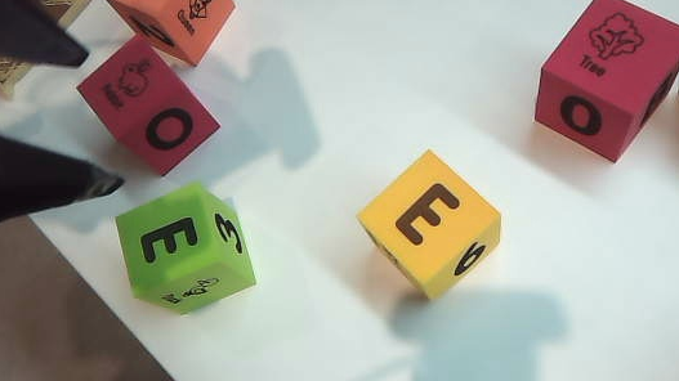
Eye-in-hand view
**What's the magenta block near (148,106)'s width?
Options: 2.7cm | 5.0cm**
5.0cm

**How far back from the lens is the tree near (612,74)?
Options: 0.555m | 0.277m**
0.277m

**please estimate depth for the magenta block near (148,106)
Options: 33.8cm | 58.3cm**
33.8cm

